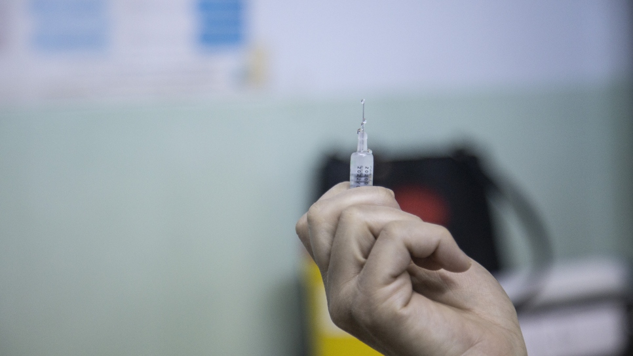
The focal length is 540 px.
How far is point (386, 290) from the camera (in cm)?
27.4
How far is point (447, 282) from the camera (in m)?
0.317
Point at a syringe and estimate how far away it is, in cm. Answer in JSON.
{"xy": [362, 159], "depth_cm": 31.6}
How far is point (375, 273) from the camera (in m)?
0.273
